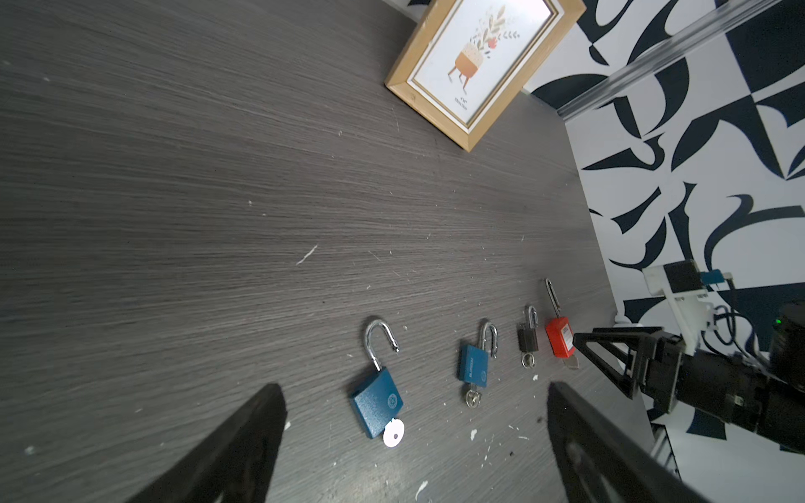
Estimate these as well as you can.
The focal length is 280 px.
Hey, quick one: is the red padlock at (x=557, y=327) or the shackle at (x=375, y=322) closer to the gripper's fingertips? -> The shackle
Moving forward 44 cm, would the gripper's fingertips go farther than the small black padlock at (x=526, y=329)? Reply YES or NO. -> YES
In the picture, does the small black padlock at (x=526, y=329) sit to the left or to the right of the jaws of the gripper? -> Right
